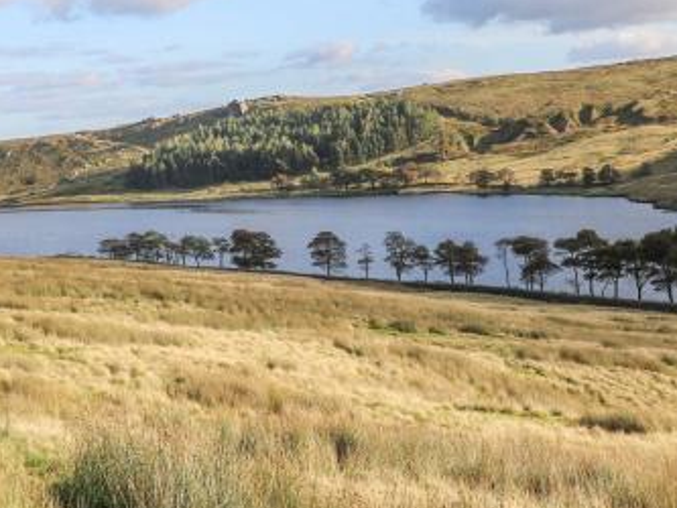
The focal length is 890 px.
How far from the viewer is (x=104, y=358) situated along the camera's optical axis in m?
24.6

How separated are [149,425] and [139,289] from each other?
34471 millimetres

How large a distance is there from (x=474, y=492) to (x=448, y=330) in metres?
35.8

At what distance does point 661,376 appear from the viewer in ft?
118

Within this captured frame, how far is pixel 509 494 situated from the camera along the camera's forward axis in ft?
32.5

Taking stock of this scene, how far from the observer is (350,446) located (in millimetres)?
14655

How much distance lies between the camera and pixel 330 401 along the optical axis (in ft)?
70.5

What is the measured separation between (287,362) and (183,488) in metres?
20.7

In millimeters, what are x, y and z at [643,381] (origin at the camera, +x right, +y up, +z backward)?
(11534, -4750, -34734)

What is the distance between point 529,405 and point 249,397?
10.0 meters

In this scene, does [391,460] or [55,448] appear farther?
[391,460]

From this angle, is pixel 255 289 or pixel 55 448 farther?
pixel 255 289

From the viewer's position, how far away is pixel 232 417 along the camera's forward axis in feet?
50.1

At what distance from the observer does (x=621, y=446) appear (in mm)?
19505

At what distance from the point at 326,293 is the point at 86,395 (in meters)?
37.5

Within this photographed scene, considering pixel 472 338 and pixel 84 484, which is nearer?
pixel 84 484

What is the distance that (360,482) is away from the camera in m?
10.4

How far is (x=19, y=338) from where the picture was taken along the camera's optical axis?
26821 mm

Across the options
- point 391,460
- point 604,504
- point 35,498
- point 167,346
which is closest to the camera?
point 35,498

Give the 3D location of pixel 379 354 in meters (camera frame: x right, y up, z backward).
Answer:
(1.47, -3.65, -33.28)

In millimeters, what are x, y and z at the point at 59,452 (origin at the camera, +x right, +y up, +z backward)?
(-3263, -2301, -10613)

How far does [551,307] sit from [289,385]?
5515cm

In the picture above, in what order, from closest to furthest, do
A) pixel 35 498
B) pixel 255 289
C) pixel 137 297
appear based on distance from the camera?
pixel 35 498 < pixel 137 297 < pixel 255 289
